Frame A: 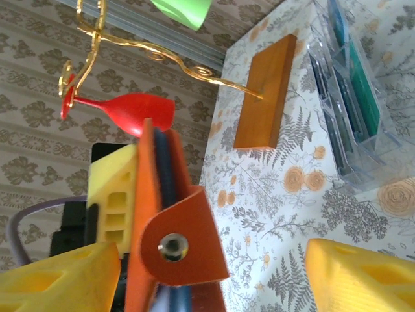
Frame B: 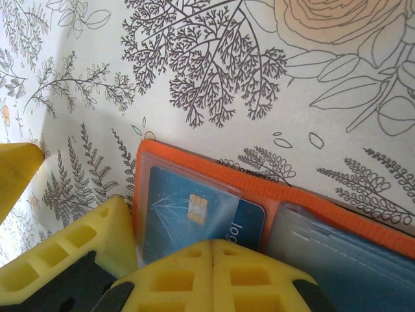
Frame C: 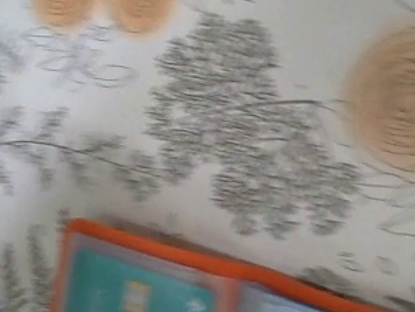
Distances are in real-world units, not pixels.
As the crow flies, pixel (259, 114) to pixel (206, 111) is 2 cm.
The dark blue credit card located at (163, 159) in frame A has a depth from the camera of 12 cm.
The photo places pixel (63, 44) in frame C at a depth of 22 cm.
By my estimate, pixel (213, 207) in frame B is 10 cm from the camera.
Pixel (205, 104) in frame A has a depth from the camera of 81 cm.
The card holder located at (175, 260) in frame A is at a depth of 9 cm.
